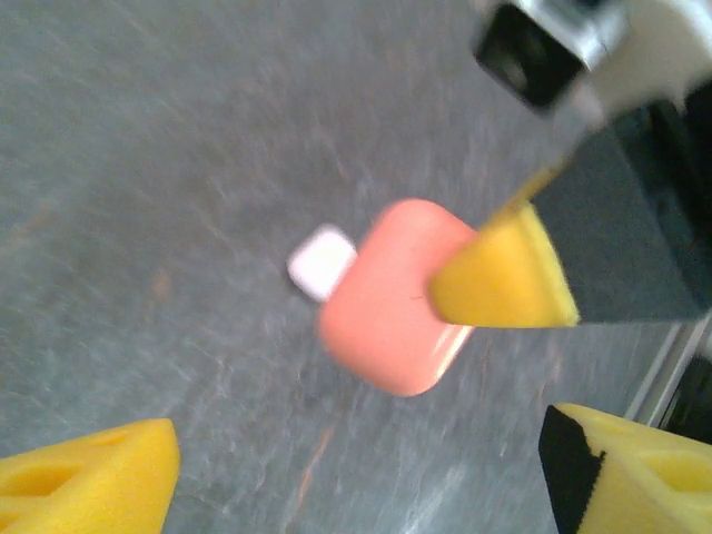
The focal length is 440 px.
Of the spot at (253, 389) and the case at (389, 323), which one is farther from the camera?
That's the spot at (253, 389).
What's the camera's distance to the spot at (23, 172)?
Estimated at 32.9cm.
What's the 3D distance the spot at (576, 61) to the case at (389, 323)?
Close to 11.1cm.
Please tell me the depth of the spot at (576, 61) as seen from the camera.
Approximately 14.9cm.
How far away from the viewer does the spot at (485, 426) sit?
Looks like 37.0cm.
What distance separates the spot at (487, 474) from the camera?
Maybe 35.5cm.
